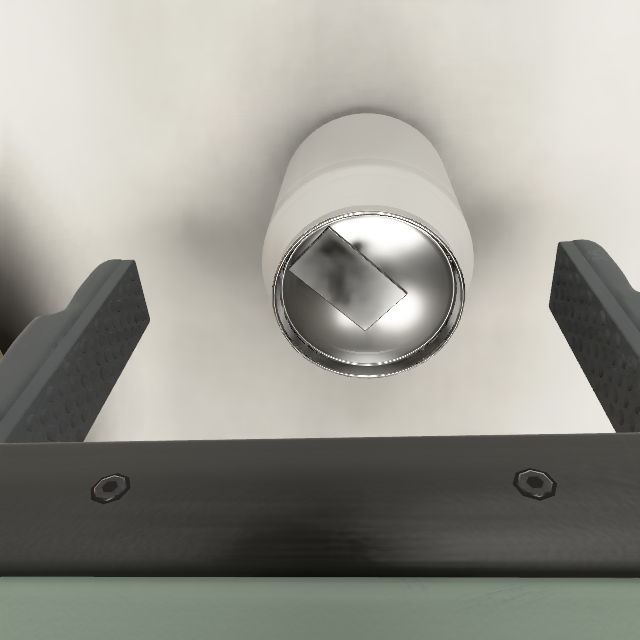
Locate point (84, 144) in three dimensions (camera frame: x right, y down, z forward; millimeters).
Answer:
(-78, -58, 198)

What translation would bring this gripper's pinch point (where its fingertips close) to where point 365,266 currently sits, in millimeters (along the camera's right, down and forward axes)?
(4, -2, -32)

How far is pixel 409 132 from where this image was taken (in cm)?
16.8

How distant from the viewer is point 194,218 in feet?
0.688

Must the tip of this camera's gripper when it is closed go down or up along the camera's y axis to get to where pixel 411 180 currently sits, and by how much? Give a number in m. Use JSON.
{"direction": "up", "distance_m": 0.021}

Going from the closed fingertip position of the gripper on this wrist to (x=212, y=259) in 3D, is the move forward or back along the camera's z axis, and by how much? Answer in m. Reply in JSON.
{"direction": "forward", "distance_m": 0.054}

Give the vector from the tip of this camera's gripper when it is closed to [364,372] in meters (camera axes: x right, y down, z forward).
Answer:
(0.005, 0.023, -0.018)

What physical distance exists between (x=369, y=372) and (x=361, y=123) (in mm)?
70

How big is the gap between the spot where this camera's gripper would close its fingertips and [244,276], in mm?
67

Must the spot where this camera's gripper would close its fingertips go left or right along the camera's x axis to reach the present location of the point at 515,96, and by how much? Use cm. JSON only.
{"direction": "right", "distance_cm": 5.4}

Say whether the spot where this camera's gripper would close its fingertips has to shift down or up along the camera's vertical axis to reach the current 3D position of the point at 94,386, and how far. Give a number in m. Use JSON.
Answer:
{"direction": "down", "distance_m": 0.025}

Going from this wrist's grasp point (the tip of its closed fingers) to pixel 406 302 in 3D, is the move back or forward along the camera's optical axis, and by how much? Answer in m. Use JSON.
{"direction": "back", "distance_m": 0.026}

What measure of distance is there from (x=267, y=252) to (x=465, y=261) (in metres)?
0.046

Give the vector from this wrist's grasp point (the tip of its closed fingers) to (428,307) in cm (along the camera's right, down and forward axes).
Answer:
(1.9, 0.7, -2.6)

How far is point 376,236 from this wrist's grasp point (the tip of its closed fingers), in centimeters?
3.6

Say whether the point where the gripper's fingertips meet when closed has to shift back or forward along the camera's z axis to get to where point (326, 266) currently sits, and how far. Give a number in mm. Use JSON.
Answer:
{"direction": "back", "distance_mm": 31}

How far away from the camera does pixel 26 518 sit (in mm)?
70

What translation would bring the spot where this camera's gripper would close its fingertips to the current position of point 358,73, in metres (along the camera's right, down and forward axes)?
(0.006, -0.065, 0.018)

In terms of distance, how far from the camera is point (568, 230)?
20.5 cm

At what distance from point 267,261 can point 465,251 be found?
46 mm
